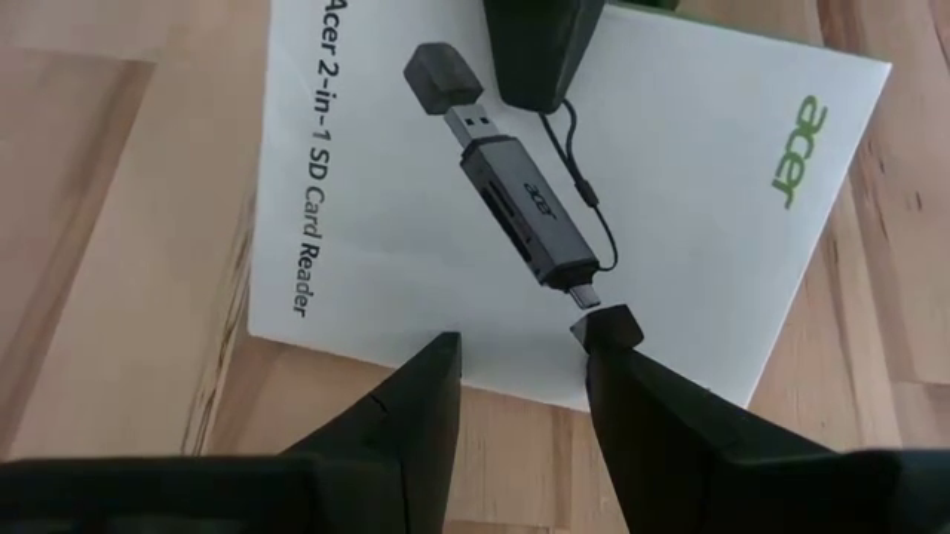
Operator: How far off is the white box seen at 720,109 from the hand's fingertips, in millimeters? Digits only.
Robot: 63
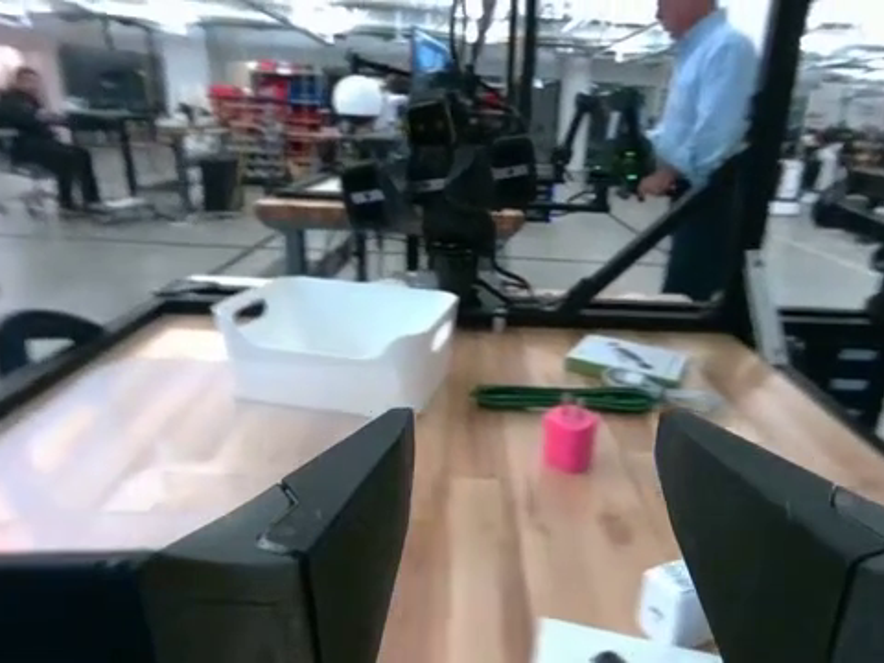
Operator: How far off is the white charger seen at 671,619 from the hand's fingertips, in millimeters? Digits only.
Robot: 230
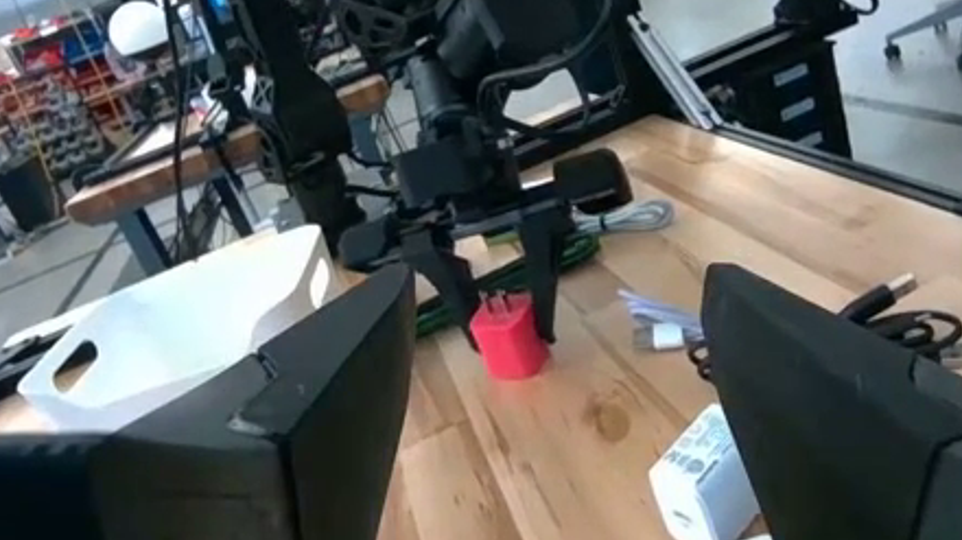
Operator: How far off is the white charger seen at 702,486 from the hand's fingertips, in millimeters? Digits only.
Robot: 194
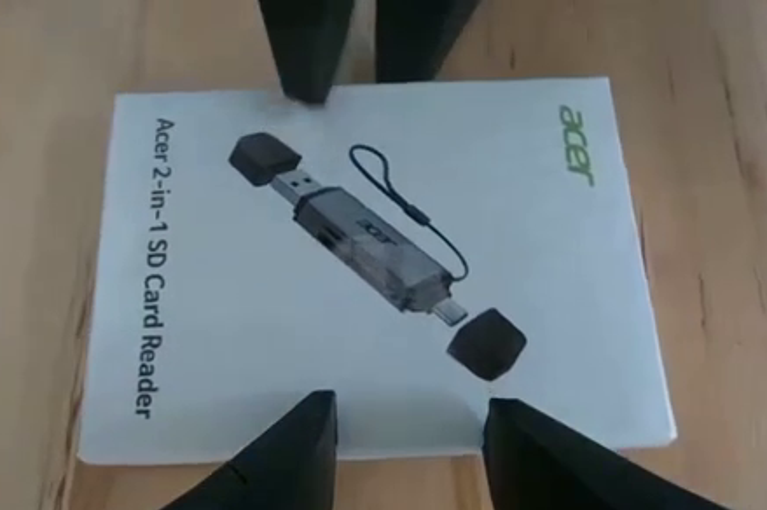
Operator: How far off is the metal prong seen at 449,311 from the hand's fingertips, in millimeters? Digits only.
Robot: 20
